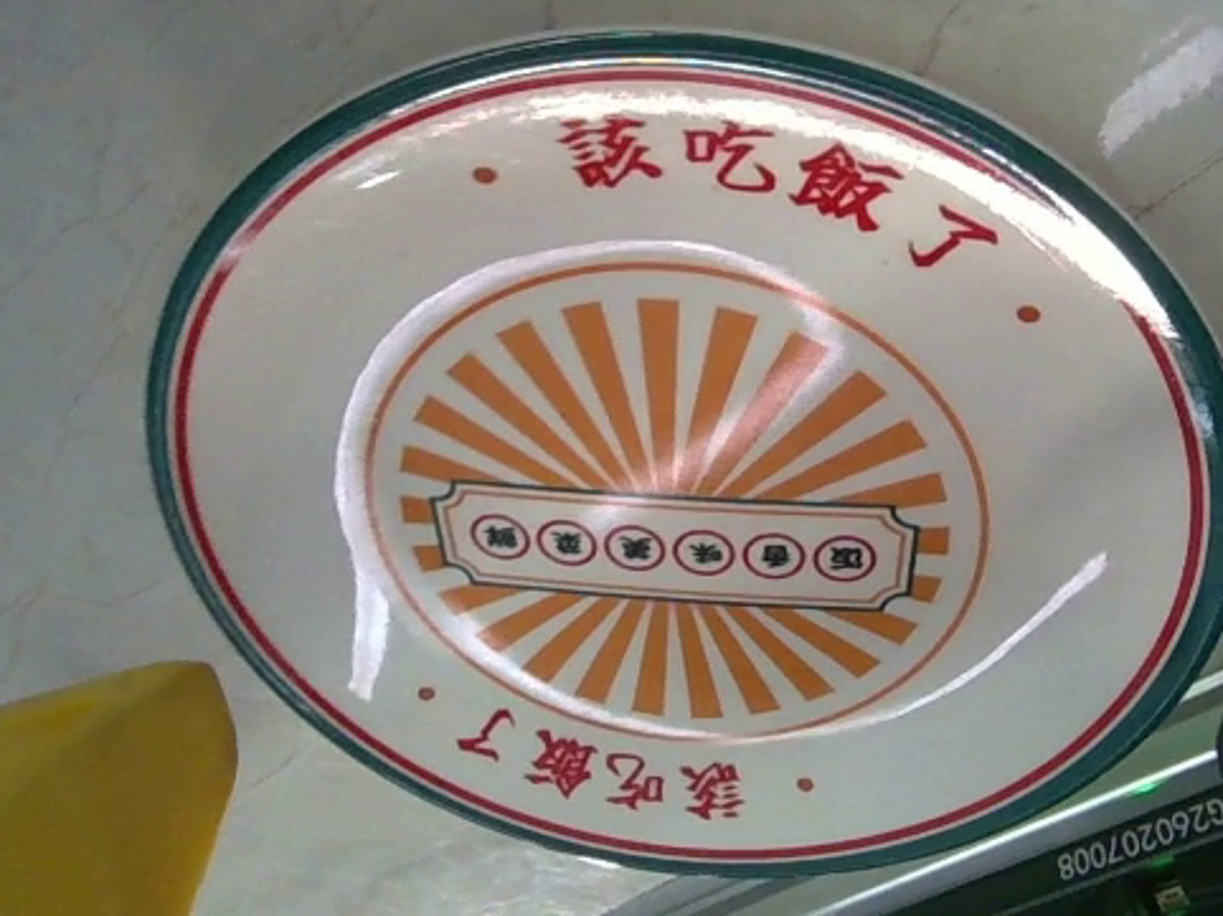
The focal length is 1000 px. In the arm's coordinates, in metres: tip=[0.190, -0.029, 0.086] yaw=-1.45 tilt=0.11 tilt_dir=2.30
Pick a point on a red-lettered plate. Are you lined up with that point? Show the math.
Red-lettered plate: at (686, 445)
Going straight down, the gripper lands at: (762, 337)
Error right in the image ≈ -0.012 m
Error up in the image ≈ -0.023 m
Image right, in the arm's axes = (cos(yaw), sin(yaw)) = (cos(-1.45), sin(-1.45)) = (0.121, -0.993)
Image up, in the arm's axes = (-sin(yaw), cos(yaw)) = (0.993, 0.121)
Move = error right × image right + error up × image up = -0.012 × (0.121, -0.993) + (-0.023) × (0.993, 0.121) = (-0.024, 0.009) m
New position = tip + move = (0.190, -0.029) + (-0.024, 0.009) = (0.166, -0.020) m
Length of the move = √((-0.024)² + 0.009²) = 0.026 m
Lined up (within 0.02 m)? 0.026 ≥ 0.02, so no
